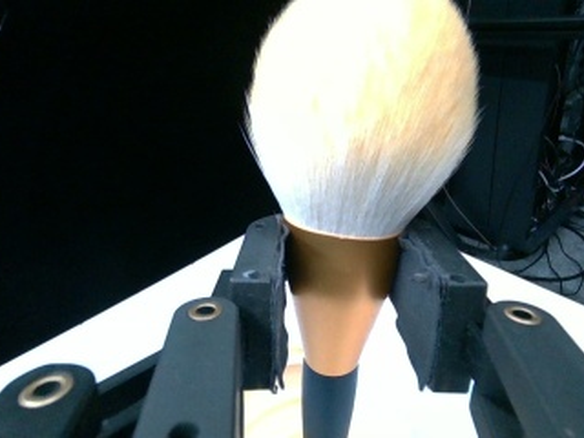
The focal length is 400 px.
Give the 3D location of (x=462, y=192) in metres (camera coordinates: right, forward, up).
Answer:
(0.571, 1.313, 0.089)

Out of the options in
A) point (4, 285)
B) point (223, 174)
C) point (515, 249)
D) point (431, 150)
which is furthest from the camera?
point (515, 249)

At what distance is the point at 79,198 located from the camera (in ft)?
2.994

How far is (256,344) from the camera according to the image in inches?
2.89

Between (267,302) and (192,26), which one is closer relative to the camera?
(267,302)

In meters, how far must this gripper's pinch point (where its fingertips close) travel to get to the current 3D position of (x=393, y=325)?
0.241

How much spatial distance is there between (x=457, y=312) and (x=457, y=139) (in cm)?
3.4

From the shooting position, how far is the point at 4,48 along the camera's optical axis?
0.749m

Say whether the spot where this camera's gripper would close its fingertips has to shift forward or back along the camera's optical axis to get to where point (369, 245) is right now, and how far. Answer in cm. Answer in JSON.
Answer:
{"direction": "back", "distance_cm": 2.5}

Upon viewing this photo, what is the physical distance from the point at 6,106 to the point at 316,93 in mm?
924

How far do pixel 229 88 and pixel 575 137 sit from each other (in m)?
1.137

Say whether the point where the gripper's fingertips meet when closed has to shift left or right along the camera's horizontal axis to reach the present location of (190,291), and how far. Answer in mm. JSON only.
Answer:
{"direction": "left", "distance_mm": 116}

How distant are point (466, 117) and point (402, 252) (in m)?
0.032

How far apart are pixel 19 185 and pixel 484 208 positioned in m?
1.274

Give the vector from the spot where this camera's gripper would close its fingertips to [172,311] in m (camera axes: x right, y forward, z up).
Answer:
(-0.129, 0.280, -0.084)

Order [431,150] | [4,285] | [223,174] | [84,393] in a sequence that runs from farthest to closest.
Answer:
[223,174] → [4,285] → [431,150] → [84,393]

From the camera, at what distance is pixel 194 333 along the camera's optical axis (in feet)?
0.202

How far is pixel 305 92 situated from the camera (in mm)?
73

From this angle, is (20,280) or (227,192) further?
(227,192)

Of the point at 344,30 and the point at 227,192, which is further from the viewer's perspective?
the point at 227,192

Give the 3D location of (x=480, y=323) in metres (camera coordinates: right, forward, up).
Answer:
(0.034, 0.070, -0.019)

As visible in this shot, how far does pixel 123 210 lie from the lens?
0.983 m

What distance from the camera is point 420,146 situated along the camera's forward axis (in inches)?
2.97

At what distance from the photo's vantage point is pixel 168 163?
1017mm

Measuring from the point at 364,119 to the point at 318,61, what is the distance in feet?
0.044

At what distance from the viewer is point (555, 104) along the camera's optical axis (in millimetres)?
1258

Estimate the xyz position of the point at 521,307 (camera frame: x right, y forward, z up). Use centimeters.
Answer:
(4.0, 6.7, -1.5)
